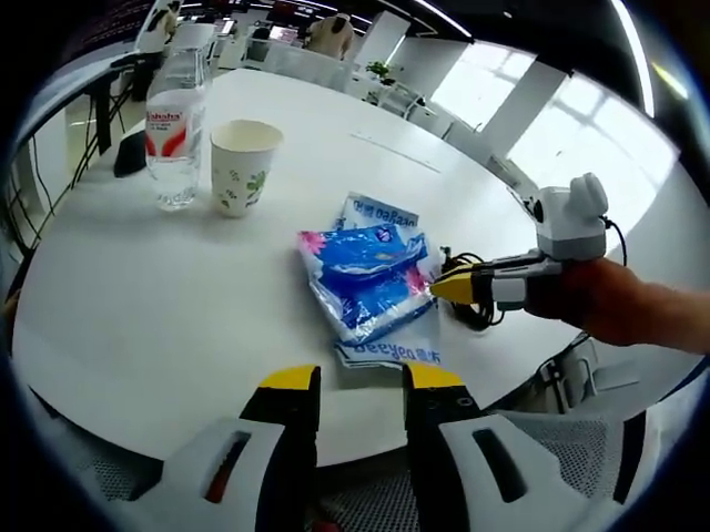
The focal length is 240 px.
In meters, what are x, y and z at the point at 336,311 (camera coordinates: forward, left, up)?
(0.175, 0.019, -0.036)

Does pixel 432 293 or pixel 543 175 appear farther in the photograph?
pixel 543 175

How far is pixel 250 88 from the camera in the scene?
0.485 metres

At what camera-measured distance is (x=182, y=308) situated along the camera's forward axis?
133 millimetres

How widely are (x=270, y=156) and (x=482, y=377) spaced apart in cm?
31.0

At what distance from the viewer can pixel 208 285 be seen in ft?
0.505

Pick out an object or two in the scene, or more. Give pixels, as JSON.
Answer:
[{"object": "white round table", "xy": [144, 310]}]

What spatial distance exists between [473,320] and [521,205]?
139.7 centimetres

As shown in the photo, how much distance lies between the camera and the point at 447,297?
218mm

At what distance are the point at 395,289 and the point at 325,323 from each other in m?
0.073

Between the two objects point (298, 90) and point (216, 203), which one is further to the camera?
point (298, 90)

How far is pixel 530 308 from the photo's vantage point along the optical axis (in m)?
0.169

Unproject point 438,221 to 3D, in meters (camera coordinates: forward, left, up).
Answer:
(0.398, -0.136, 0.077)

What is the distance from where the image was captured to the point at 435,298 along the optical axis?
24.6 cm

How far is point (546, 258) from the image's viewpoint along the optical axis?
165 mm

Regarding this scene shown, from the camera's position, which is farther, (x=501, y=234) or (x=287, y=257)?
(x=501, y=234)

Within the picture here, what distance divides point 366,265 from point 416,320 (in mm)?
74

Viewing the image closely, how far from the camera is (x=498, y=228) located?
571mm
